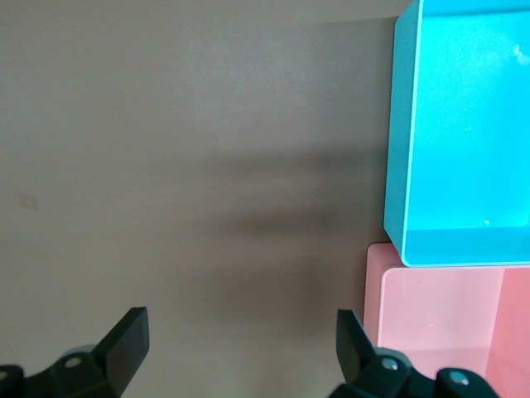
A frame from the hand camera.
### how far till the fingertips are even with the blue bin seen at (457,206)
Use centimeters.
It's 32.1 cm.

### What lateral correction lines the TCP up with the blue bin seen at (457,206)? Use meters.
My estimate is 0.303 m to the right.

